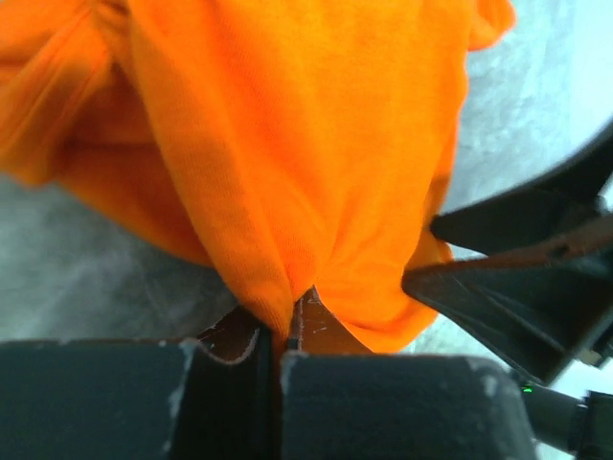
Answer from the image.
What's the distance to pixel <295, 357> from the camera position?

33 millimetres

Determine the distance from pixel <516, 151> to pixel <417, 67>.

285 millimetres

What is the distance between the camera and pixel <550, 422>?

420 millimetres

